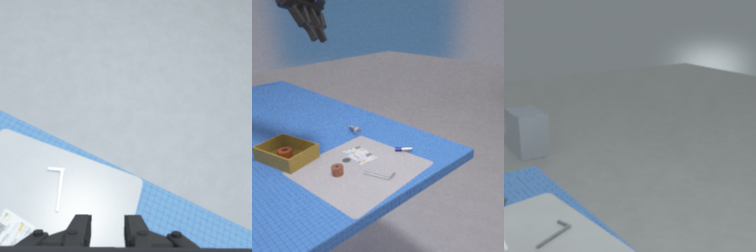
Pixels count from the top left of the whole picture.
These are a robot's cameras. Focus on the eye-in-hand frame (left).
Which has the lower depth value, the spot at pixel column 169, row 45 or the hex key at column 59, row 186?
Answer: The hex key at column 59, row 186.
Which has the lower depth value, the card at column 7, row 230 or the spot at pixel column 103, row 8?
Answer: The card at column 7, row 230.
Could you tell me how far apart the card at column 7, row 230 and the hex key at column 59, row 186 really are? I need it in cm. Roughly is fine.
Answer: 10 cm.
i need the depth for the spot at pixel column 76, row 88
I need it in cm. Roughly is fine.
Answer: 134 cm.
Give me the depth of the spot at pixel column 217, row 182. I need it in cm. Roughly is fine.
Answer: 129 cm.
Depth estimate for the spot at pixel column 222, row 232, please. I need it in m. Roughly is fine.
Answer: 0.48 m.
